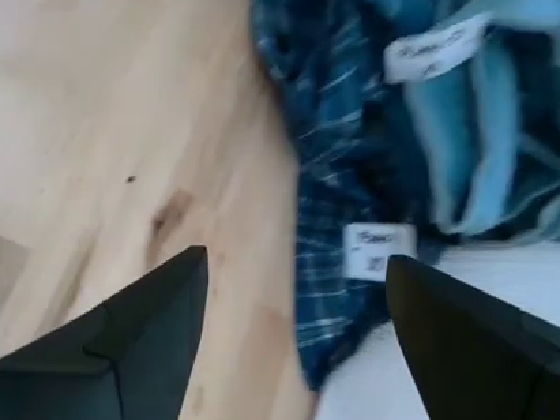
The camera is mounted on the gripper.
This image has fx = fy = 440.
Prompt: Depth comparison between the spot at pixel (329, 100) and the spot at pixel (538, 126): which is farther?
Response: The spot at pixel (538, 126), by depth.

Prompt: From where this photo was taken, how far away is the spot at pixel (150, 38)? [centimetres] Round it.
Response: Roughly 21cm from the viewpoint.

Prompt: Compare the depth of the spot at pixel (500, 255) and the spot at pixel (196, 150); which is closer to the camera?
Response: Going with the spot at pixel (196, 150).

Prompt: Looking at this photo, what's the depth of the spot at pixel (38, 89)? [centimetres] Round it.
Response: 17cm.

